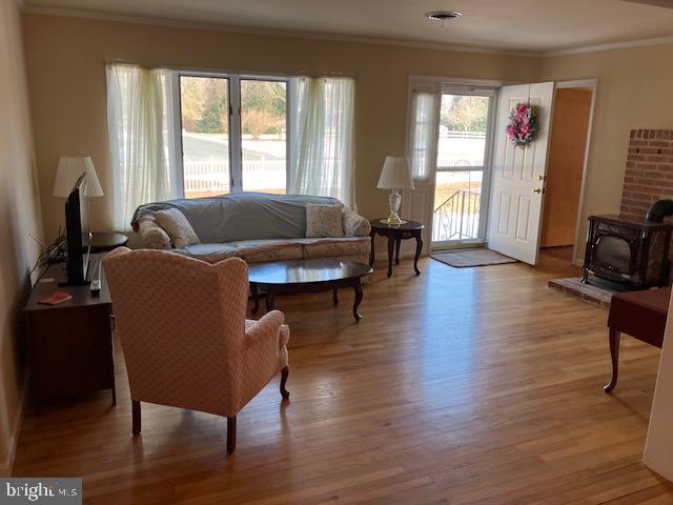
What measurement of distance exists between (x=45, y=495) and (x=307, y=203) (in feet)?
12.5

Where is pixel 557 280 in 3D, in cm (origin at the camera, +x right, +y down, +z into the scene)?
(231, 29, 551)

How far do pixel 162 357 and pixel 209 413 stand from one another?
45cm

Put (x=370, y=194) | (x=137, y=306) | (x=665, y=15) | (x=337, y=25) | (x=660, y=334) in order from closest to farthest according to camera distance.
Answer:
(x=137, y=306) → (x=660, y=334) → (x=665, y=15) → (x=337, y=25) → (x=370, y=194)

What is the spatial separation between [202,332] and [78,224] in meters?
1.22

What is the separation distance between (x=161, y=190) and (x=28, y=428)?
2.84 m

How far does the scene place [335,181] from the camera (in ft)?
19.4

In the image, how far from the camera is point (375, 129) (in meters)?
6.07

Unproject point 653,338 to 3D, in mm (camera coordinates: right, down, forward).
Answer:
(1756, 475, 2920)

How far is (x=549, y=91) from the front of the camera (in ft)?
19.3

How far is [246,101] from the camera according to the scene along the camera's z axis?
5504 millimetres

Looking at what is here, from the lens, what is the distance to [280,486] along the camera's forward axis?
238cm

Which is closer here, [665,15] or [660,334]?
[660,334]

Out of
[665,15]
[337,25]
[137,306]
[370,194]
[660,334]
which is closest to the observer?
[137,306]

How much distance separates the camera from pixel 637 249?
16.0ft

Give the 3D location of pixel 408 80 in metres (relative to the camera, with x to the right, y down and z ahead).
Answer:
(0.83, -1.98, 6.07)

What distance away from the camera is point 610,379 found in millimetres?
3488

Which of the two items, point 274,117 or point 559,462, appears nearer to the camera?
point 559,462

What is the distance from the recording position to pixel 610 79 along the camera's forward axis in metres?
5.74

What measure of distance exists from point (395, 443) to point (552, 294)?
3.22 m

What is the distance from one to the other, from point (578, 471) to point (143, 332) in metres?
2.19

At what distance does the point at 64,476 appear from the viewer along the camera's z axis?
2408 mm

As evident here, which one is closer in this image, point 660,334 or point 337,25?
point 660,334
